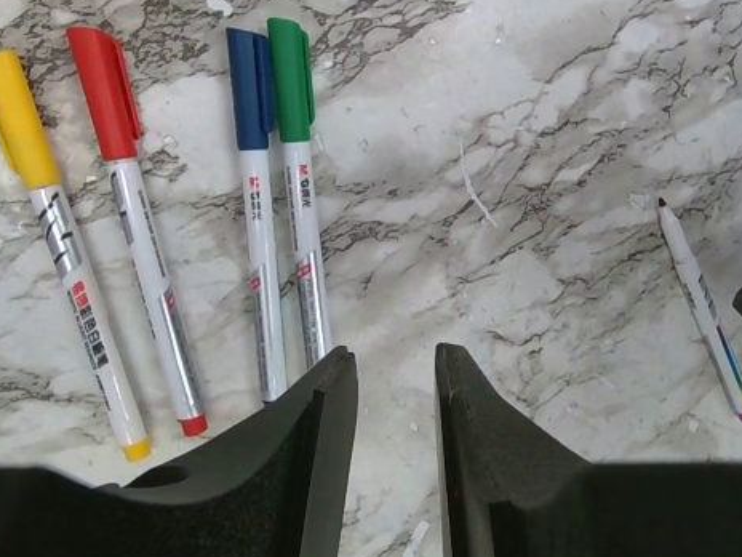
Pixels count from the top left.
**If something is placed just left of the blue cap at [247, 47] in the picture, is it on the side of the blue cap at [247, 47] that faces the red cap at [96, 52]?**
yes

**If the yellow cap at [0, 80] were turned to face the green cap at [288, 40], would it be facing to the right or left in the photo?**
right

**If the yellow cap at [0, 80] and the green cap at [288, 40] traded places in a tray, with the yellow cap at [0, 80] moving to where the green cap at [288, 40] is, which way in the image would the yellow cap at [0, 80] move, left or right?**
right

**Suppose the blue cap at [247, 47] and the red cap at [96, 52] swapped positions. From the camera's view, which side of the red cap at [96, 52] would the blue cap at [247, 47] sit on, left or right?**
left

